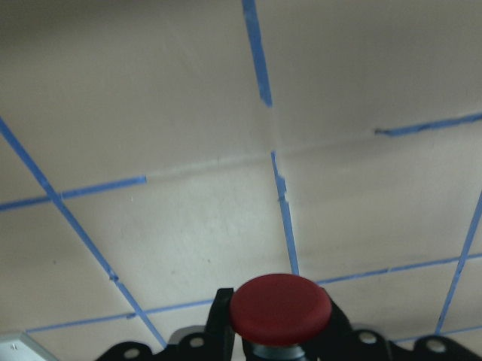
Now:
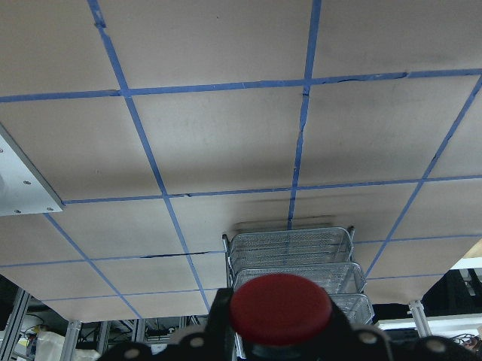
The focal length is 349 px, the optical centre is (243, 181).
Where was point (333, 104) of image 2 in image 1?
hidden
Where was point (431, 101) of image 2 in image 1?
[419, 284]
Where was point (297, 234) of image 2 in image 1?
out of view
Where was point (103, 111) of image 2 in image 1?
[123, 328]
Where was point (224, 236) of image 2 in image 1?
out of view
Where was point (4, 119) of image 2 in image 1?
[41, 342]
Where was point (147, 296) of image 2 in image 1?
out of view
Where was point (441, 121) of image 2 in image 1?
[435, 294]
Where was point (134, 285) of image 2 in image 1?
out of view
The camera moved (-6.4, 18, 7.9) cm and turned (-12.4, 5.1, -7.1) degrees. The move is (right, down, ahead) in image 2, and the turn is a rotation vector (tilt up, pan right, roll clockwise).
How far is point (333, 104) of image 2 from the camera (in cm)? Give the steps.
In image 1: hidden, so can't triangulate
Depth by eye ≈ 49.6 cm
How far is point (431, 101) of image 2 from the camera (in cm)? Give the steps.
In image 1: (419, 284)
Lens distortion: small
With the camera's turn undone = (419, 284) rotated by (12.4, -5.1, 7.1) degrees = (367, 221)
Parallax in y = 221 - 101 = 120 px
Pixels from centre = 221 - 181 = 40 px
Depth = (focal length · move down - pixels from centre · move ahead) / parallax = (349 · 18 - 40 · 7.9) / 120 = (6282 - 316) / 120 = 5966 / 120 = 49.7 cm
